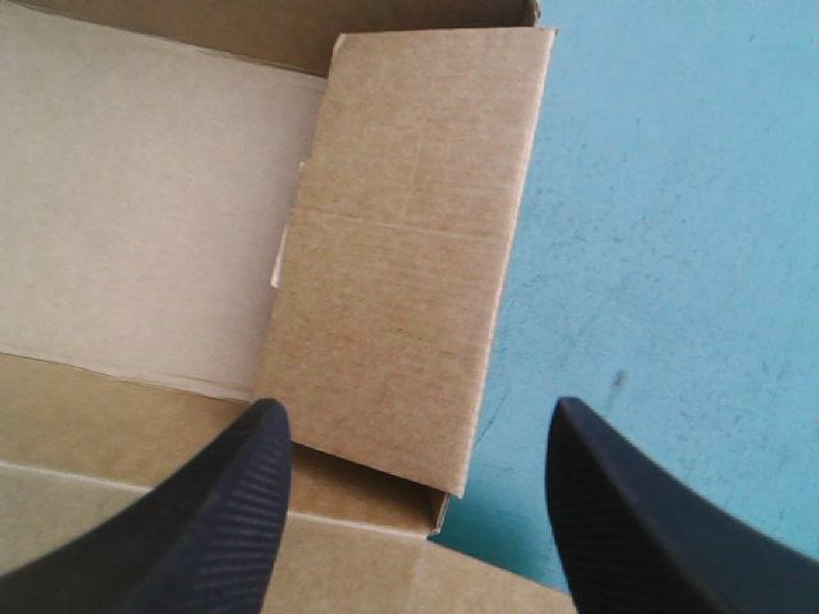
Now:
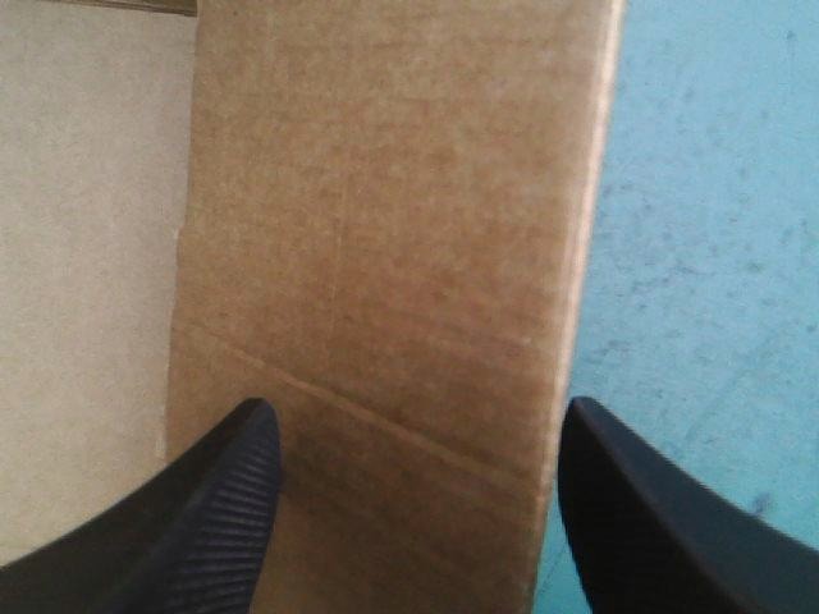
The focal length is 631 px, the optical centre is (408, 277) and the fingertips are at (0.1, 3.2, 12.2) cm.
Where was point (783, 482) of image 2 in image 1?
[632, 364]
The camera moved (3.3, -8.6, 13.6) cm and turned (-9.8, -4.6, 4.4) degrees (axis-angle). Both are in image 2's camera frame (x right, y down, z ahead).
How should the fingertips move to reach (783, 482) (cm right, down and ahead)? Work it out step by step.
Same point in image 1: (632, 364)
Lens distortion: small
Without the rotation = (632, 364) rotated by (9.8, 4.6, -4.4) degrees = (691, 237)
Disparity in y = 237 - 482 = -245 px
Pixels from centre = 237 - 277 = -40 px
Depth = (focal length * move down - pixels from centre * move ahead) / disparity = (631 * (-8.6) - (-40) * 13.6) / (-245) = (-5426.6 - (-544)) / (-245) = -4882.6 / (-245) = 19.9 cm
Right of the camera = (x - centre x) * depth / focal length = (783 - 408) * 19.9 / 631 = 11.8 cm
Down from the camera = (y - centre y) * depth / focal length = (482 - 277) * 19.9 / 631 = 6.5 cm
From the fingertips = (right, down, depth) - fingertips = (11.8, 6.5, 19.9) - (0.1, 3.2, 12.2) = (11.7, 3.3, 7.7) cm
Between the fingers? no
